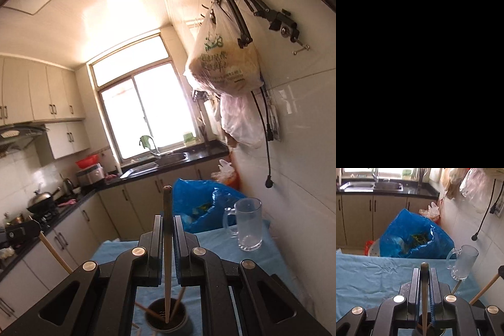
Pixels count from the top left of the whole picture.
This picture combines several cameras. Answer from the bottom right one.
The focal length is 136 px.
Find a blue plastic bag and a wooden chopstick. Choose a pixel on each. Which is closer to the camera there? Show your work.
Blue plastic bag: at (413, 235), depth ≈ 91.0 cm
Wooden chopstick: at (424, 301), depth ≈ 11.8 cm
Depths: 11.8 < 91.0
Closer to the camera: wooden chopstick
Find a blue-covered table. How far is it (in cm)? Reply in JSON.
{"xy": [355, 279], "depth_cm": 46.9}
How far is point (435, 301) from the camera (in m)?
0.08
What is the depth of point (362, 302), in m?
0.40
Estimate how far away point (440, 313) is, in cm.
7.0
